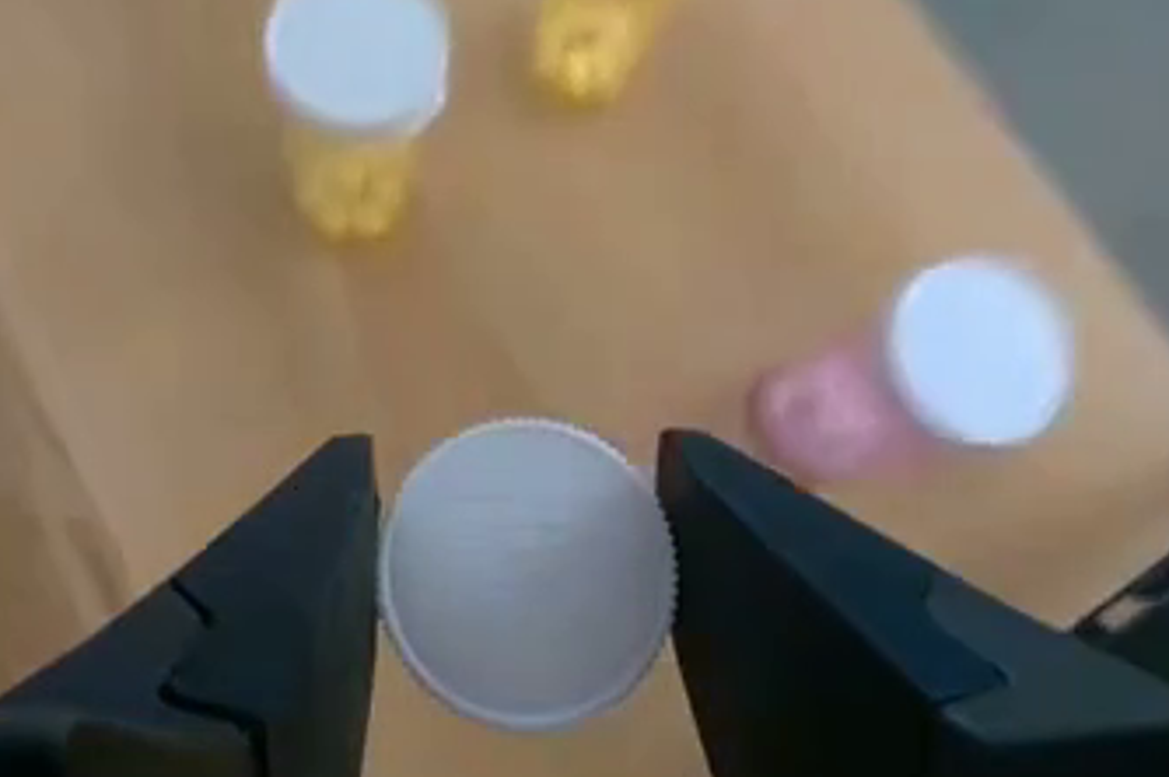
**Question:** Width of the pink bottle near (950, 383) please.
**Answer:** 0.9 inches

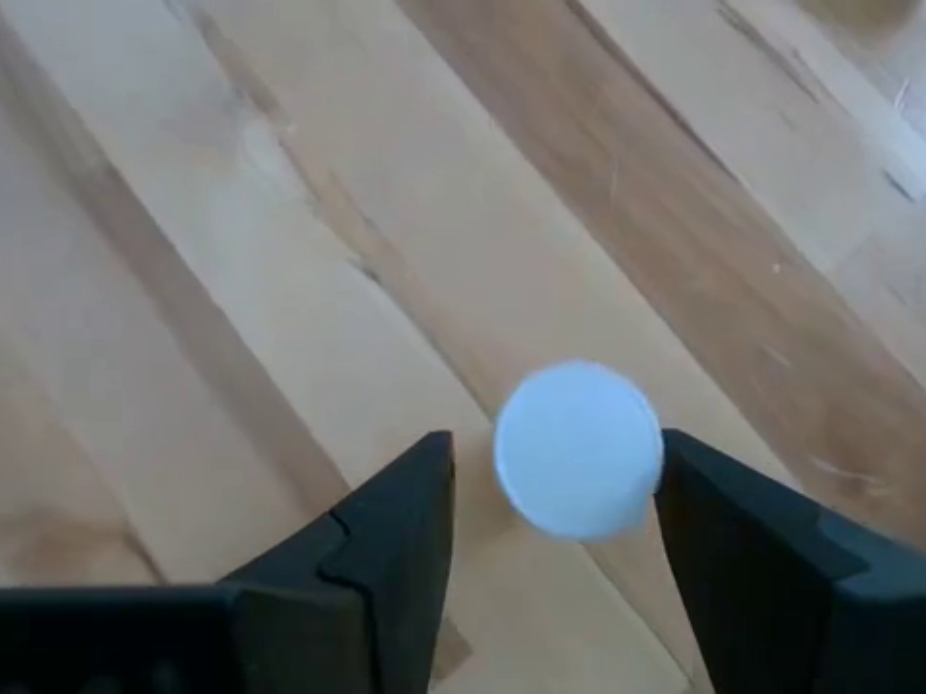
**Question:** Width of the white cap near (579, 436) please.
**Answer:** 1.0 inches

